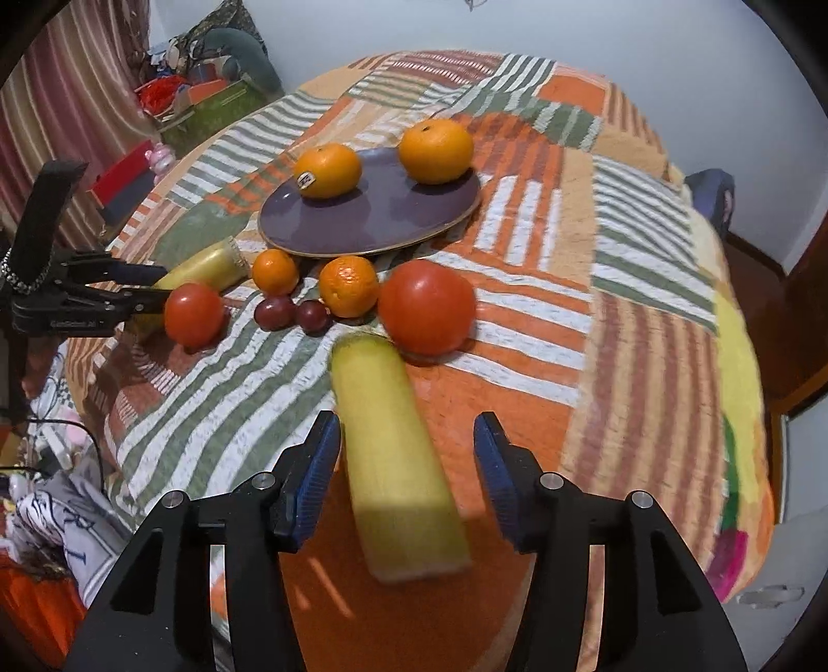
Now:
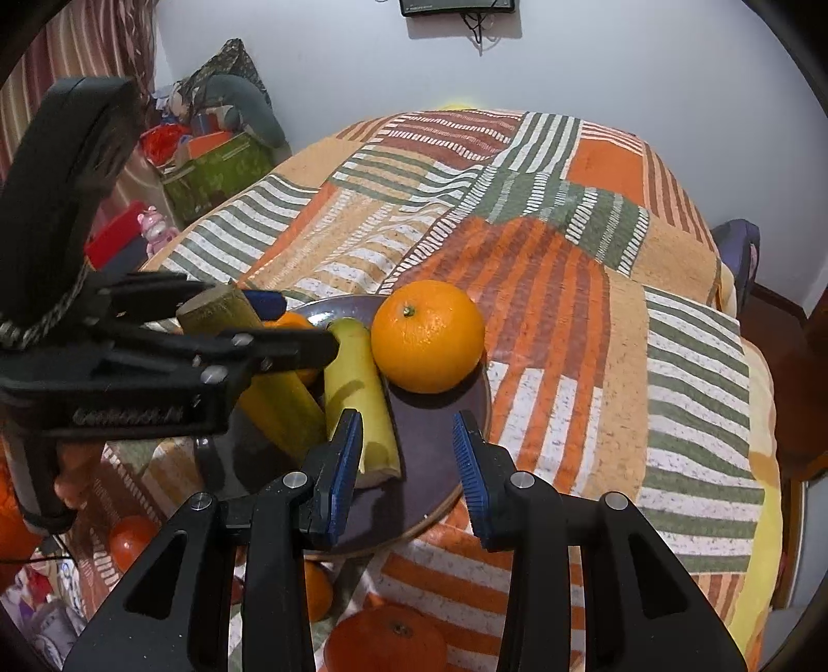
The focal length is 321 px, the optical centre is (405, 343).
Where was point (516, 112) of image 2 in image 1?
[499, 54]
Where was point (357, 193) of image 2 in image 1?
[370, 102]
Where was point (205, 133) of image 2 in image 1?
[204, 81]
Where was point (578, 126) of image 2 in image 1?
[552, 66]
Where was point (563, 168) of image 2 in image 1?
[535, 89]
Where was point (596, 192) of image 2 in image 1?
[560, 104]
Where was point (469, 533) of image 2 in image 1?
[477, 247]
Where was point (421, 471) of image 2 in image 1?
[439, 215]
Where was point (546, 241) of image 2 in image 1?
[518, 128]
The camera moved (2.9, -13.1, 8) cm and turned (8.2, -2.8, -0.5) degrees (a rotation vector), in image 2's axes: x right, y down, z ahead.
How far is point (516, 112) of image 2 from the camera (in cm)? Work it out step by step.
In image 1: (499, 54)
Lens distortion: too large to triangulate
Depth ≈ 44.0 cm
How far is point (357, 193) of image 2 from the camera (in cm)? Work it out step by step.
In image 1: (370, 102)
Lens distortion: too large to triangulate
Depth ≈ 38.6 cm
